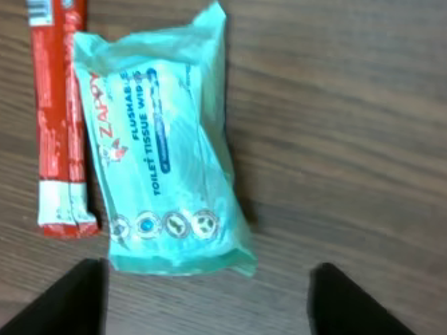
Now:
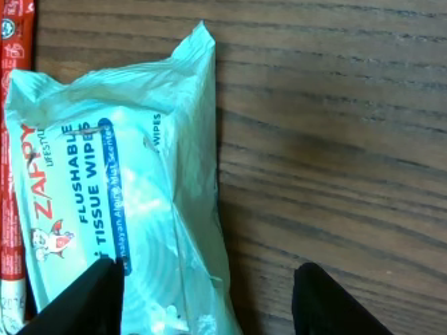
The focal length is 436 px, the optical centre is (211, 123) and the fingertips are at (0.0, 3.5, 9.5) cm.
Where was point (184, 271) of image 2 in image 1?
[206, 170]
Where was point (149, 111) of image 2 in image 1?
[182, 63]
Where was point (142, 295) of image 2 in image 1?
[177, 186]
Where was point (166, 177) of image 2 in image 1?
[194, 107]
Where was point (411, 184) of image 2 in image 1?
[356, 113]
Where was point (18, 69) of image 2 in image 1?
[78, 31]
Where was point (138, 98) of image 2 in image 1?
[171, 53]
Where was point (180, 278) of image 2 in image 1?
[202, 174]
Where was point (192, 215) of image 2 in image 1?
[211, 133]
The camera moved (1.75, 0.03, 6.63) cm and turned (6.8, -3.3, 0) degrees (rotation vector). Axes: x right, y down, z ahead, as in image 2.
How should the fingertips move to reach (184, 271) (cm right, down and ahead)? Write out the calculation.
In image 1: (206, 170)
Lens distortion: small
Corrected for the turn = (206, 170) rotated by (-6.8, 3.3, 0) degrees = (231, 223)
Disparity in y = 223 - 271 = -48 px
Pixels from centre = 223 - 123 = 100 px
Depth = (focal length * move down - pixels from centre * move ahead) / disparity = (436 * 0.03 - 100 * 6.63) / (-48) = (13.08 - 663) / (-48) = -649.92 / (-48) = 13.5 cm
Right of the camera = (x - centre x) * depth / focal length = (184 - 211) * 13.5 / 436 = -0.8 cm
Down from the camera = (y - centre y) * depth / focal length = (271 - 123) * 13.5 / 436 = 4.6 cm
From the fingertips = (right, down, depth) - fingertips = (-0.8, 4.6, 13.5) - (0.0, 3.5, 9.5) = (-0.8, 1.1, 4.0) cm
Between the fingers? no
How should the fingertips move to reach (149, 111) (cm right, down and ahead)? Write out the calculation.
In image 1: (182, 63)
Lens distortion: small
Corrected for the turn = (182, 63) rotated by (-6.8, 3.3, 0) degrees = (207, 115)
Disparity in x = 207 - 149 = 58 px
Pixels from centre = 207 - 211 = -4 px
Depth = (focal length * move right - pixels from centre * move ahead) / disparity = (436 * 1.75 - (-4) * 6.63) / 58 = (763 - (-26.52)) / 58 = 789.52 / 58 = 13.6 cm
Right of the camera = (x - centre x) * depth / focal length = (149 - 211) * 13.6 / 436 = -1.9 cm
Down from the camera = (y - centre y) * depth / focal length = (111 - 123) * 13.6 / 436 = -0.4 cm
From the fingertips = (right, down, depth) - fingertips = (-1.9, -0.4, 13.6) - (0.0, 3.5, 9.5) = (-1.9, -3.9, 4.1) cm
Between the fingers? no
